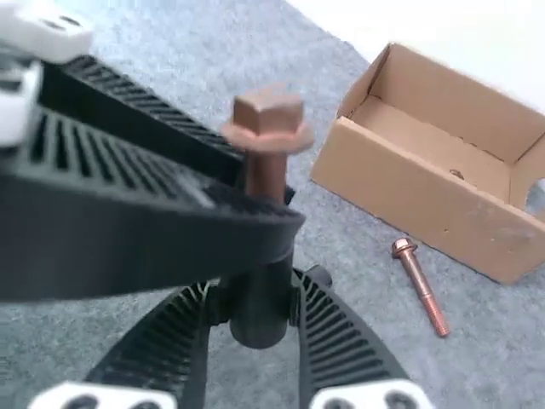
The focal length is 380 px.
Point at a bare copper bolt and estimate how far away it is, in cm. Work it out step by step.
Location: (404, 247)
Opposite edges: (400, 238), (438, 335)
Size in the image = √((438 − 400)² + (335 − 238)²) = 104 px
True size ≈ 7.3 cm
Distance = focal length × true size ÷ size in the image = 380 × 7.3 ÷ 104 = 26.7 cm
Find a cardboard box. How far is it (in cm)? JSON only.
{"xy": [417, 125], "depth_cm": 44.0}
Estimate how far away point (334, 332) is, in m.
0.096
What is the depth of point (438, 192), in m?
0.288
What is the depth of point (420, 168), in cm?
28.1
